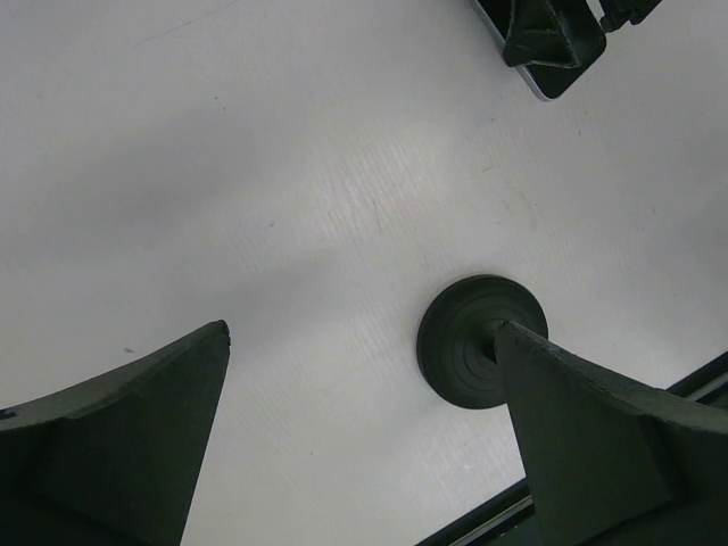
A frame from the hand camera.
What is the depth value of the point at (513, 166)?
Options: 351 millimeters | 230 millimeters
351 millimeters
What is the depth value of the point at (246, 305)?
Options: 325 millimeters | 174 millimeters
325 millimeters
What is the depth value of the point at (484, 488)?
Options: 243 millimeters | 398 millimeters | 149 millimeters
398 millimeters
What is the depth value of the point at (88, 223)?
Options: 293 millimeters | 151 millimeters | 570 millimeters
293 millimeters
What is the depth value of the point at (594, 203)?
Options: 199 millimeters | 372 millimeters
372 millimeters
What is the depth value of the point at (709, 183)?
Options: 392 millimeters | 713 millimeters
392 millimeters
